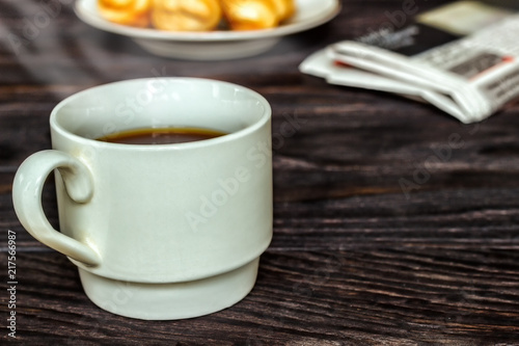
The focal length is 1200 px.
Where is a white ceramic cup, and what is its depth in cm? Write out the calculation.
Pixel: (156, 194)
Edge pixels: (17, 174), (270, 215)
Size in the image = √((270 - 17)² + (215 - 174)²) = 256 px
True size ≈ 9.6 cm
Depth = focal length · true size / size in the image = 1200 · 9.6 / 256 = 45.0 cm
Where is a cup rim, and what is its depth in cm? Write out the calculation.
Pixel: (165, 145)
Edge pixels: (49, 121), (271, 112)
Size in the image = √((271 - 49)² + (121 - 112)²) = 222 px
True size ≈ 8.4 cm
Depth = focal length · true size / size in the image = 1200 · 8.4 / 222 = 45.4 cm
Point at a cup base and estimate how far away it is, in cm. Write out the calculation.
Pixel: (170, 295)
Edge pixels: (89, 297), (251, 289)
Size in the image = √((251 - 89)² + (297 - 289)²) = 162 px
True size ≈ 6.3 cm
Depth = focal length · true size / size in the image = 1200 · 6.3 / 162 = 46.7 cm
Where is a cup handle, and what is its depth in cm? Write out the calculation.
Pixel: (33, 200)
Edge pixels: (38, 152), (71, 258)
Size in the image = √((71 - 38)² + (258 - 152)²) = 111 px
True size ≈ 4.0 cm
Depth = focal length · true size / size in the image = 1200 · 4.0 / 111 = 43.2 cm
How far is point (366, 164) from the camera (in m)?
0.580
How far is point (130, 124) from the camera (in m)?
0.495
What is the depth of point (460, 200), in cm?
56.2
